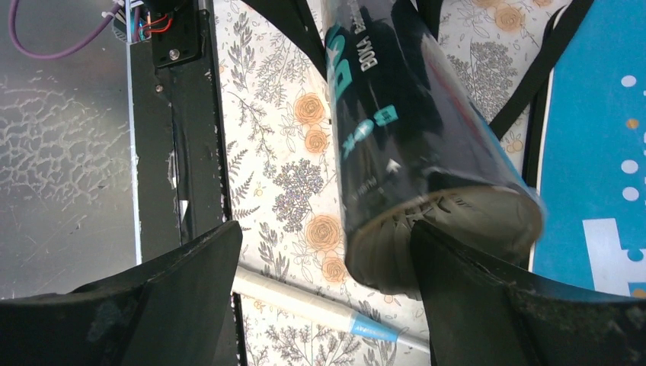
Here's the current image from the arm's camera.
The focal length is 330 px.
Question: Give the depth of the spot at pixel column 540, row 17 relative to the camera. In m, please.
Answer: 0.348 m

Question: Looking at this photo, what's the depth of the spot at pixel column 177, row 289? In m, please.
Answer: 0.088 m

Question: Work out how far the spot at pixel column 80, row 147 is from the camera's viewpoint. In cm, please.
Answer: 46.1 cm

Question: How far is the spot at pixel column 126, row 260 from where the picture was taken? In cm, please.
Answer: 41.8 cm

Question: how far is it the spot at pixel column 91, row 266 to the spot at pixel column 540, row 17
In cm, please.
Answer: 61.3 cm

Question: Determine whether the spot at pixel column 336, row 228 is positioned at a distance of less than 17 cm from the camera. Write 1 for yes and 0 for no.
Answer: 0

